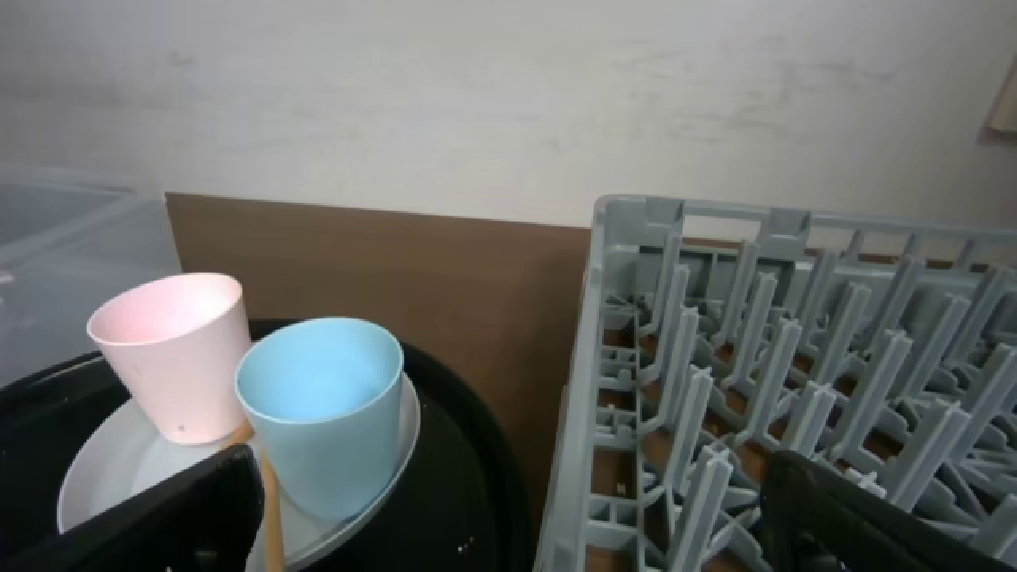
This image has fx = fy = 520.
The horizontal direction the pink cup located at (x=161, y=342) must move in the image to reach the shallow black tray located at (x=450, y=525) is right.
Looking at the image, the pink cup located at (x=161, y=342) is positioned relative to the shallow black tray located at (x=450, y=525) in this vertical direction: up.
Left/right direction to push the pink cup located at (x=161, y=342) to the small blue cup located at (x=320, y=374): right.
